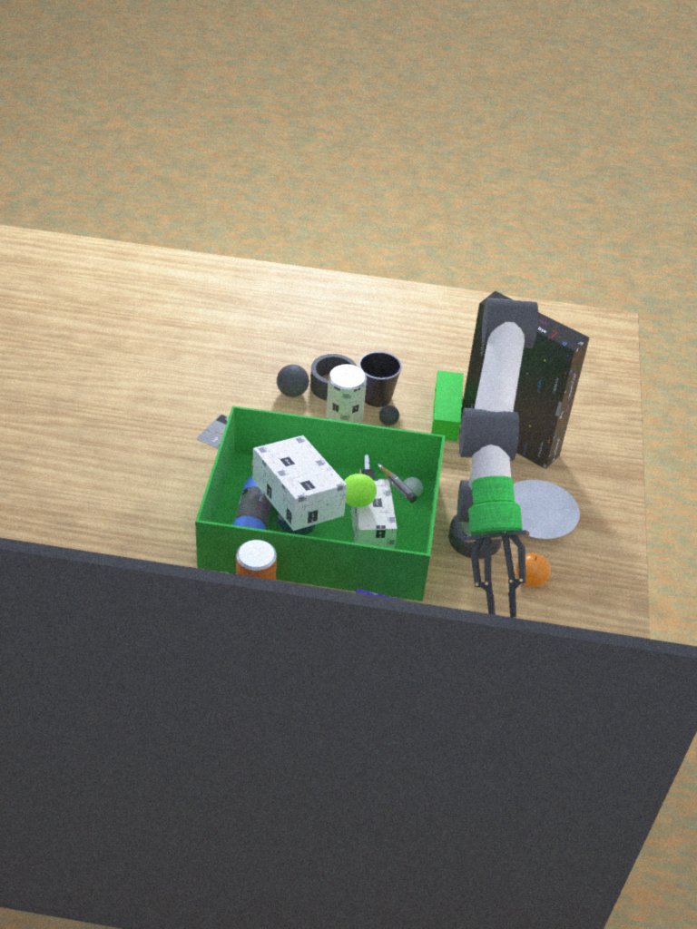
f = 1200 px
Work out how far the plate @ (545, 509) is from the camera's viewpoint. Round it. Tell me briefly. Answer: Its depth is about 2.3 m.
What's the z-distance of the marker @ (399, 484) from the camera? Round it. Tell me briefly. Answer: Depth: 2.2 m.
Of the cup @ (379, 376) and the spot at (354, 650), which lies nearer to the camera? Tell me briefly. Answer: The spot at (354, 650) is the nearer one.
camera to the ball @ (388, 415) distance pls
Round it. Tell me briefly. Answer: That's 2.4 m.
How far is the spot at (458, 572) from me, looking through this camera? Round it. Tell me briefly. Answer: Roughly 2.1 m.
From where this photo was taken, how far away is the spot at (589, 367)? Round it. Tell me briefly. Answer: Close to 2.6 m.
